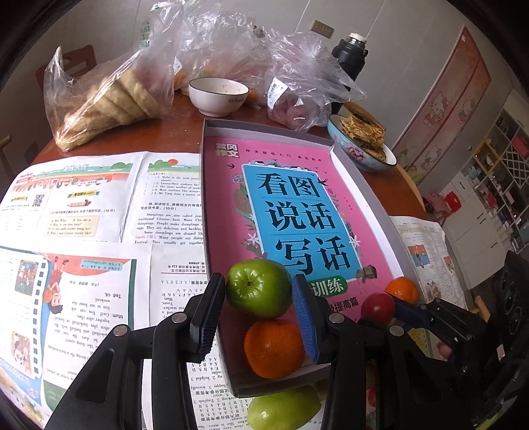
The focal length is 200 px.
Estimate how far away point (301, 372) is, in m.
0.120
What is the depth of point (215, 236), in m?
0.179
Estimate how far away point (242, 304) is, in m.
0.116
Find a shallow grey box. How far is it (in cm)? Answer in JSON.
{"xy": [381, 223], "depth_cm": 24.3}
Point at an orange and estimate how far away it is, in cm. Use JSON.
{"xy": [273, 349], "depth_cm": 10.3}
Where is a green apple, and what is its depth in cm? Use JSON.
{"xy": [259, 288], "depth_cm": 11.5}
